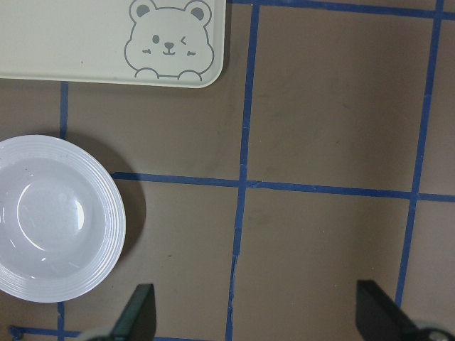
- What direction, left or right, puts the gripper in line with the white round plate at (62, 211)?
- Measured against the claw, the white round plate at (62, 211) lies left.
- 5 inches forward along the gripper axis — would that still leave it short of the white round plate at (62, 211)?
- yes
